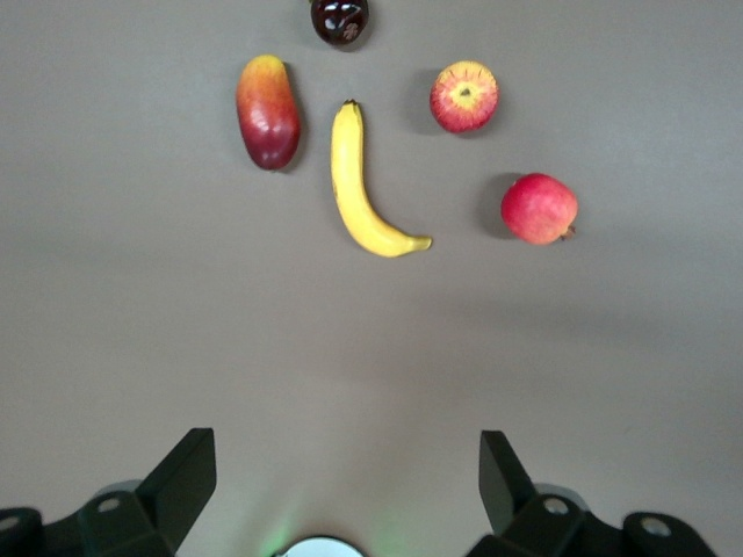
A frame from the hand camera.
<question>Poking the apple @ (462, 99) so it drifts away from the dark fruit @ (339, 20): right or left side, as the camera sees it?
a. right b. left</question>
<answer>b</answer>
<question>If the robot must leave behind whichever item appears nearer the top of the photo, which of the banana or the dark fruit @ (339, 20) does it take?
a. the banana b. the dark fruit</question>
<answer>a</answer>
<question>Would a block dropped immediately to the image-right of the dark fruit @ (339, 20) crowd the space between the dark fruit @ (339, 20) and the apple?
a. yes b. no</question>
<answer>a</answer>
<question>Viewed upside down, would the dark fruit @ (339, 20) look lower in the photo than the banana?
a. yes b. no</question>
<answer>a</answer>
